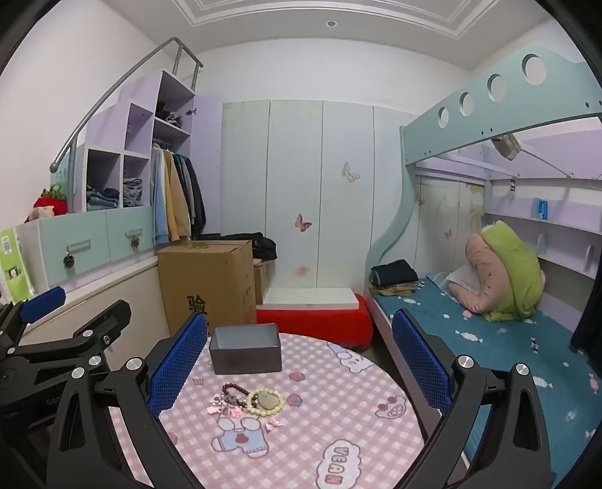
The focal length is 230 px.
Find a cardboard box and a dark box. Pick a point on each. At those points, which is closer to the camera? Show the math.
Cardboard box: pixel (264, 270), depth ≈ 158.8 cm
Dark box: pixel (249, 348), depth ≈ 41.7 cm
Compare the depths: 41.7 < 158.8
Closer: dark box
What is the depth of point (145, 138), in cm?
105.0
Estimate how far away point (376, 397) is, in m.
0.35
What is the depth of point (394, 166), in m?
1.61
